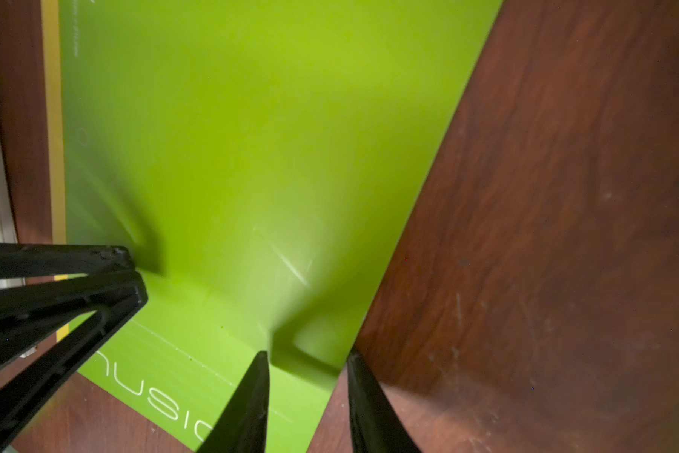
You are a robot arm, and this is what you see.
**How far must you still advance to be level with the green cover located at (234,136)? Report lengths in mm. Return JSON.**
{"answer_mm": 26}

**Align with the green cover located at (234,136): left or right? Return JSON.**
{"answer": "left"}

